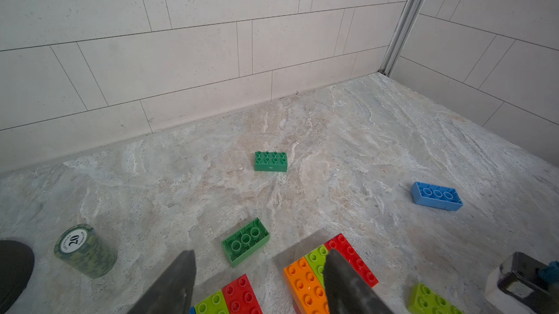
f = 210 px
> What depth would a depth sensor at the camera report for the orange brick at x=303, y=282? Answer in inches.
9.6
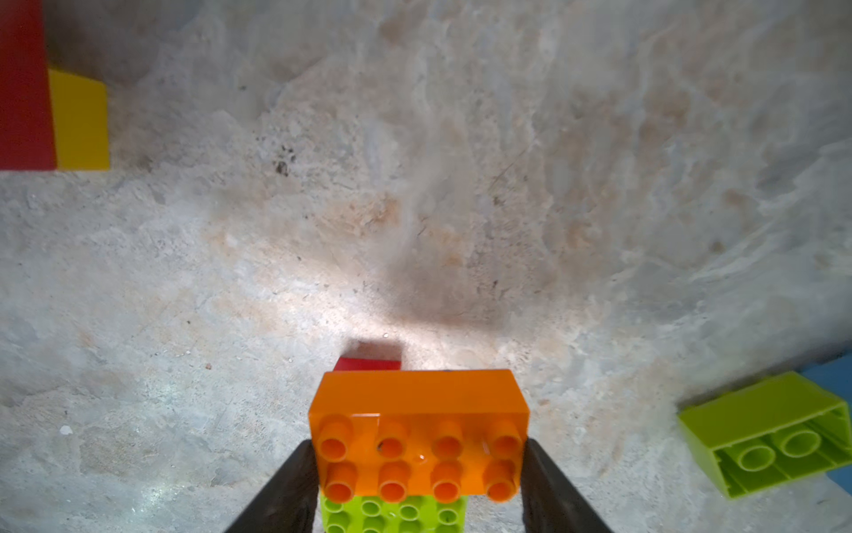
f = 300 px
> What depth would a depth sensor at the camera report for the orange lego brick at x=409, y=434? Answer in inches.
3.4
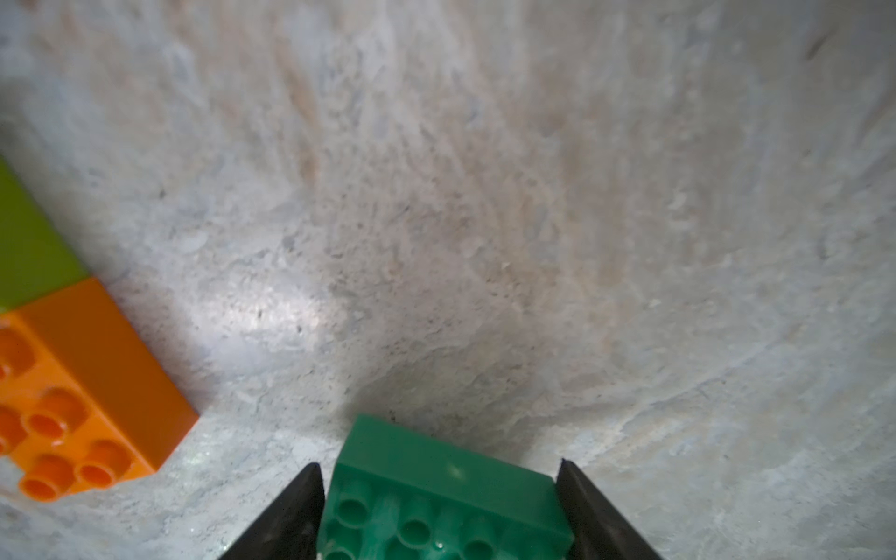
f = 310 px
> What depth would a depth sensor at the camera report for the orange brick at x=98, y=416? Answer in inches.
3.0
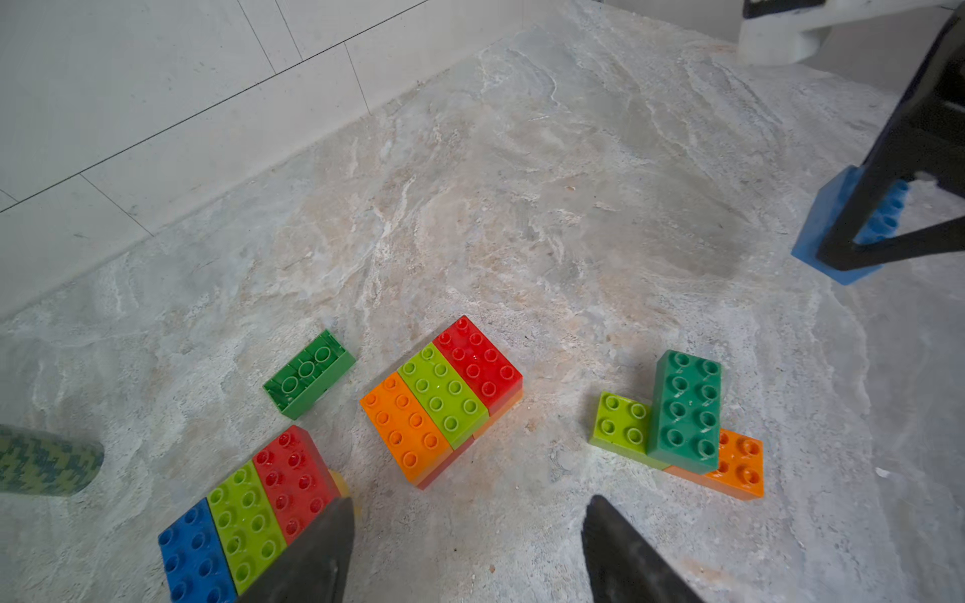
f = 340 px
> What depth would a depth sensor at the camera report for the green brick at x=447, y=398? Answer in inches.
8.7
